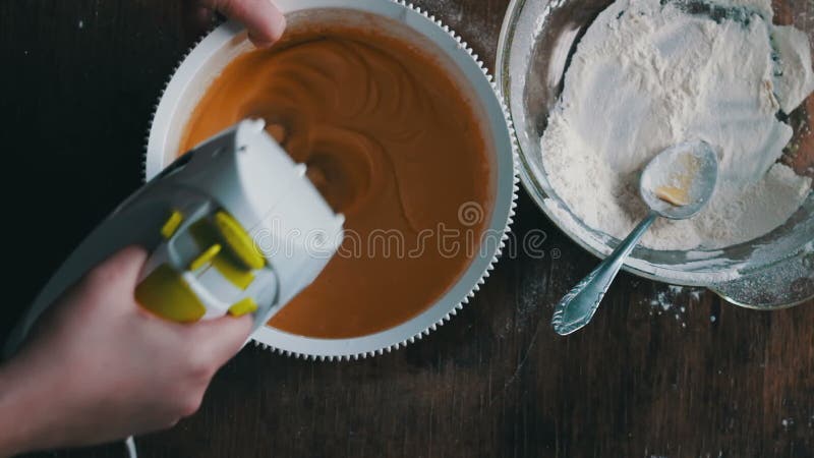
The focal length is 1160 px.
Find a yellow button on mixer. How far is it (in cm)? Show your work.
Location: (169, 296)
Endpoints: (142, 280), (202, 316)
Apparent size = √((202 - 142)² + (316 - 280)²) = 70 px
Real size ≈ 4.0 cm
Depth = focal length × real size / apparent size = 1160 × 4.0 / 70 = 66.3 cm
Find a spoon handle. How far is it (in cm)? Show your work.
Location: (595, 285)
Endpoints: (557, 333), (654, 212)
Apparent size = √((654 - 557)² + (333 - 212)²) = 155 px
Real size ≈ 11.0 cm
Depth = focal length × real size / apparent size = 1160 × 11.0 / 155 = 82.3 cm
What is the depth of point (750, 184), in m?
0.871
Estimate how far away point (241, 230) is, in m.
0.673
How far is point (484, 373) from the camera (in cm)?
85.5
